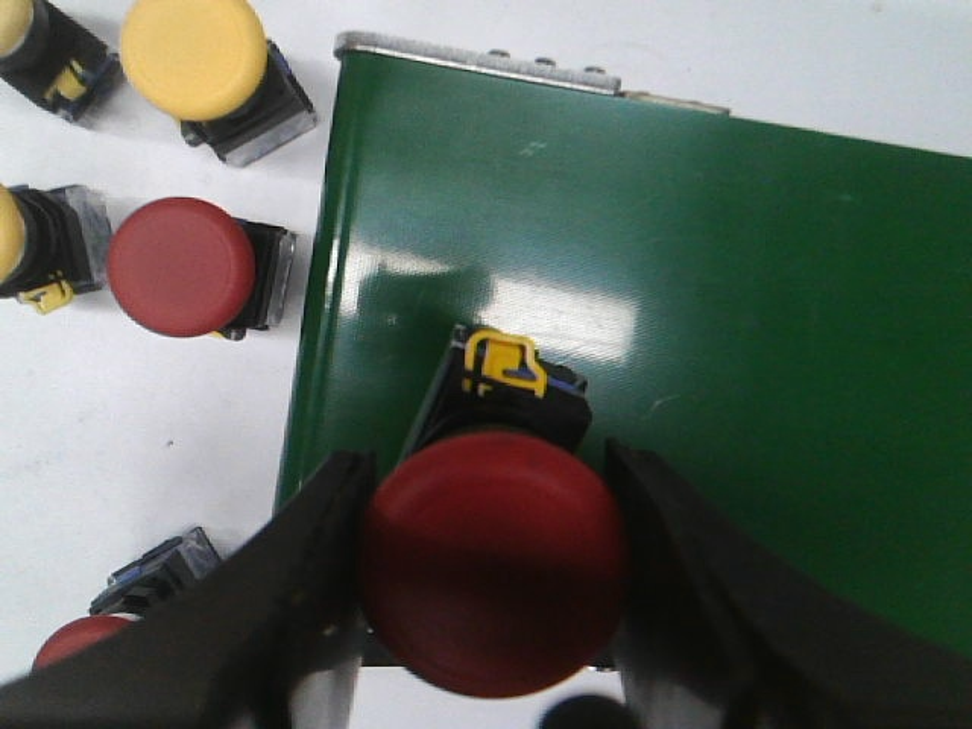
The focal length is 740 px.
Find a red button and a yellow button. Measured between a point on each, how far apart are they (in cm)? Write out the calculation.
Red button: pixel (179, 257), depth ≈ 20.0 cm
Yellow button: pixel (193, 53), depth ≈ 19.8 cm
Difference across the image ≈ 5.4 cm
Depth difference = 20.0 − 19.8 = 0.2 cm
Total distance = √(difference across the image² + depth difference²) = √(5.4² + 0.2²) = 5.4 cm
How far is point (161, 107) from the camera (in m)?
0.201
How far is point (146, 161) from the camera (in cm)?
27.0
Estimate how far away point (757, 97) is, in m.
0.281
